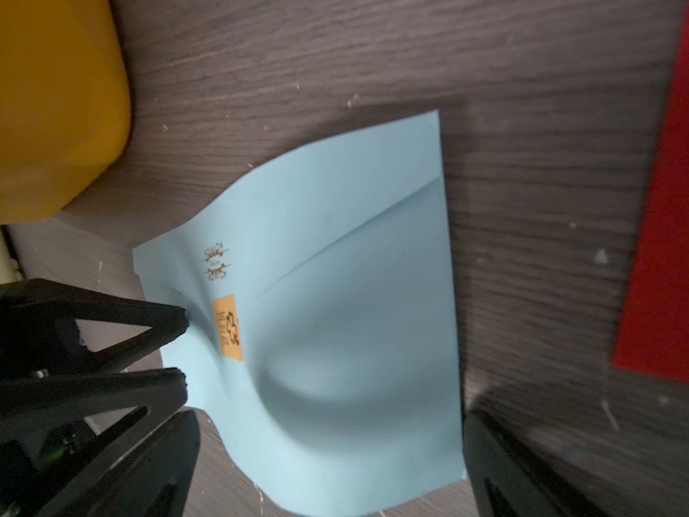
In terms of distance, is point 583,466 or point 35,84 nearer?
point 583,466

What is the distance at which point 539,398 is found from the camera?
0.084 meters

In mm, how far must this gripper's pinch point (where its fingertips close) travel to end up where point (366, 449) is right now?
25

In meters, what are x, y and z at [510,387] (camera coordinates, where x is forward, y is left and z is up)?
(0.088, -0.050, -0.036)

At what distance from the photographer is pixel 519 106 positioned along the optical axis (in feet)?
0.240

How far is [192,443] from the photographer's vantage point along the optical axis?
0.088 metres

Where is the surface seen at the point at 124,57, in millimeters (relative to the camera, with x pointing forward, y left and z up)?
(164, 127, 108)

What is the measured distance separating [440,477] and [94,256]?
12.21 inches

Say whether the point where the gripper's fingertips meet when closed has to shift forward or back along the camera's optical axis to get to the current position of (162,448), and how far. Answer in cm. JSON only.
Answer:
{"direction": "back", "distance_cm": 2.0}

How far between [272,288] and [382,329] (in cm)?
4.7

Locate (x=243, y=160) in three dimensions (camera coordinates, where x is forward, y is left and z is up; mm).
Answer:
(126, 44, 40)

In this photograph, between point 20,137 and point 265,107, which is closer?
point 265,107

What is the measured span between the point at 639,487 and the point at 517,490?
1.42 inches

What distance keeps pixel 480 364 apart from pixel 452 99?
0.241 feet

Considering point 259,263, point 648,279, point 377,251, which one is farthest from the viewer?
point 259,263

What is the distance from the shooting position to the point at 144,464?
0.226 feet

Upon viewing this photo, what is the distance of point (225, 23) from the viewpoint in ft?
0.388

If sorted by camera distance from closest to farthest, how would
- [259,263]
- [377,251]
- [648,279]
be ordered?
[648,279] < [377,251] < [259,263]

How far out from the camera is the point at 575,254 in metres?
0.073

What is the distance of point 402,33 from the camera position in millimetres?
84

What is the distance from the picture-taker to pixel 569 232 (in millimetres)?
73

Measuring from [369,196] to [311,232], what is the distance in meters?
0.025

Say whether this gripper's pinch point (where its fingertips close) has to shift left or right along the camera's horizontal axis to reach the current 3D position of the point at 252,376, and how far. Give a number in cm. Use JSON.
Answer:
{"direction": "left", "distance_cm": 4.2}

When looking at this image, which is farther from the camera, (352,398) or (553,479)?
(352,398)

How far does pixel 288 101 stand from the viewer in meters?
0.108

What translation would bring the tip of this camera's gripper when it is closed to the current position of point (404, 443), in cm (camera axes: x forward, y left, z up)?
(1.1, -2.3, -1.2)

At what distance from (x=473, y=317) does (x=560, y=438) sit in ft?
0.126
